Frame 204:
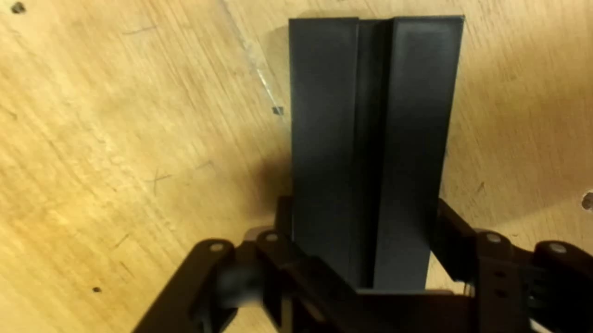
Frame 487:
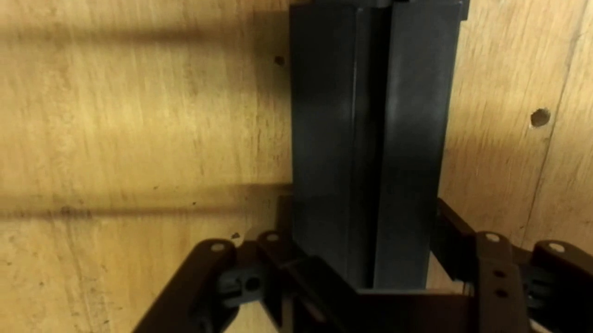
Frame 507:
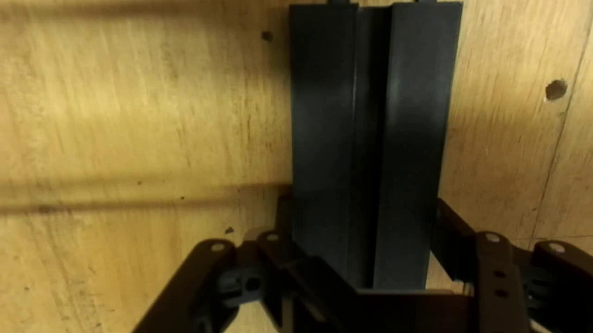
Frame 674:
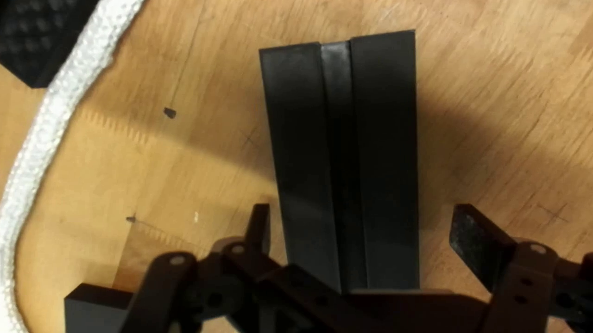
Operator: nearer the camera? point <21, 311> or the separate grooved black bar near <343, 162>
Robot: the separate grooved black bar near <343, 162>
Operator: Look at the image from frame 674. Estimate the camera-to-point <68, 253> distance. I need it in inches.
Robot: 7.8 inches
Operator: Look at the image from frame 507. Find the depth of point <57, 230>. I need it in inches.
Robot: 6.4 inches
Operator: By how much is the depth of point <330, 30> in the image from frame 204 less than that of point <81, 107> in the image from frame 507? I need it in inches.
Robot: 0.8 inches
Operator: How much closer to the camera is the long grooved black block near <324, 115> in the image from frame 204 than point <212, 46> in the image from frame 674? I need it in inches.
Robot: 0.9 inches
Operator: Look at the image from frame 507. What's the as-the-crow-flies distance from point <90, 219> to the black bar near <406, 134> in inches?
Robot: 5.9 inches
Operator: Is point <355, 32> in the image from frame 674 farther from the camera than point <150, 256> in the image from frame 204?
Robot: no
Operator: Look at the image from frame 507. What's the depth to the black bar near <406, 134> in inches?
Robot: 5.4 inches
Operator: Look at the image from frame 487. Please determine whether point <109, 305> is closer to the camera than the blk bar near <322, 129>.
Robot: no
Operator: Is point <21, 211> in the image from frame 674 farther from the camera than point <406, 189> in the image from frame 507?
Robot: yes
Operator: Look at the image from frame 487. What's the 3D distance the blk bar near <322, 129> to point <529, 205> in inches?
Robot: 5.2 inches
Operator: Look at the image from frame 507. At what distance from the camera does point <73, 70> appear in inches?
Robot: 5.5 inches
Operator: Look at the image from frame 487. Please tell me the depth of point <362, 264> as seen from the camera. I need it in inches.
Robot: 6.6 inches
